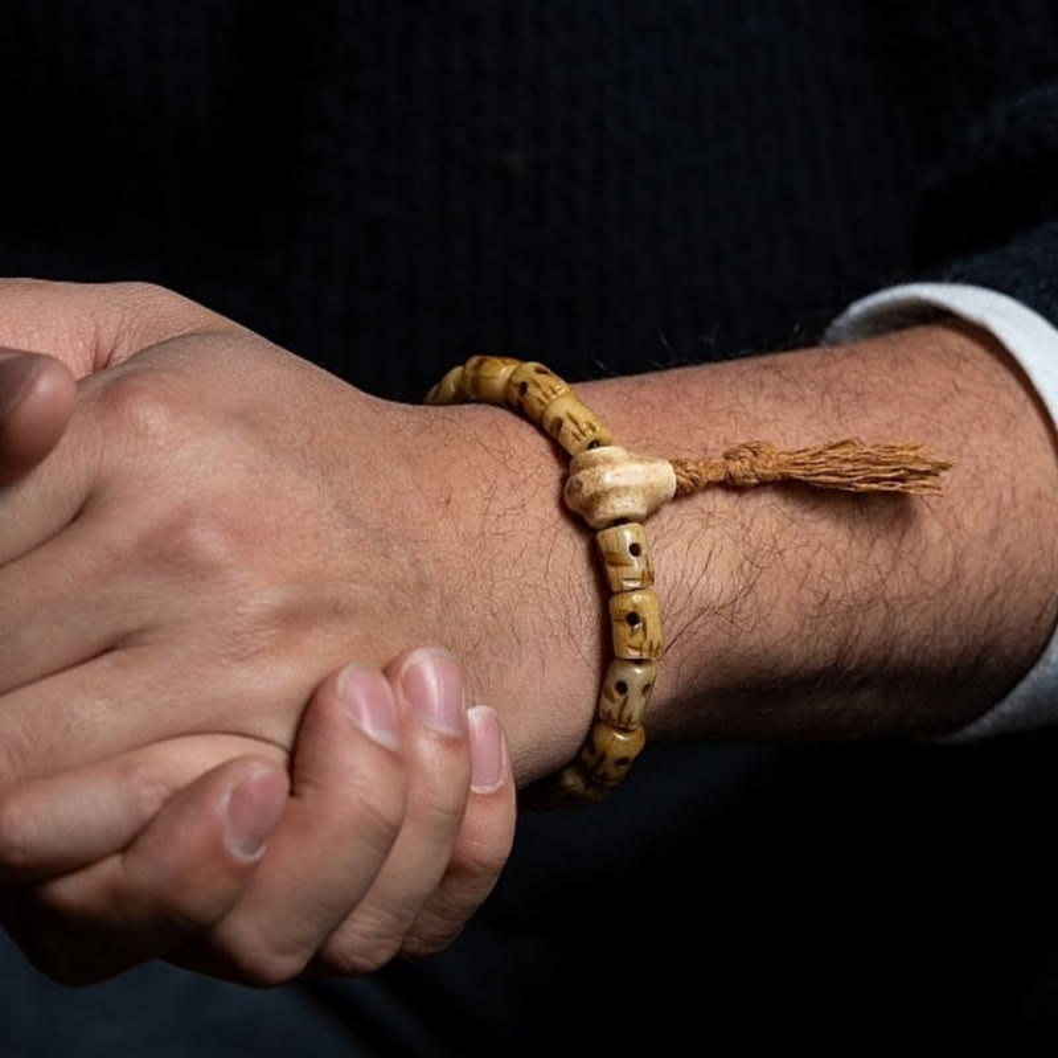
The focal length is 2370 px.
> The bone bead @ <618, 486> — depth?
The camera is 0.386 m from the bone bead @ <618, 486>.
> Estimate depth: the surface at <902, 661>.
It's 0.433 m away.
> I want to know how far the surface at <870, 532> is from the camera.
Roughly 0.426 m from the viewpoint.
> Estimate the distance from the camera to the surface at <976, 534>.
It's roughly 0.436 m from the lens.
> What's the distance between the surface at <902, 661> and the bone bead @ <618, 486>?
Looks like 0.078 m.
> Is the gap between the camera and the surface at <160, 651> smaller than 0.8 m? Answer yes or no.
Yes.
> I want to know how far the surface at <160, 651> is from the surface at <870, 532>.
Just about 0.138 m.
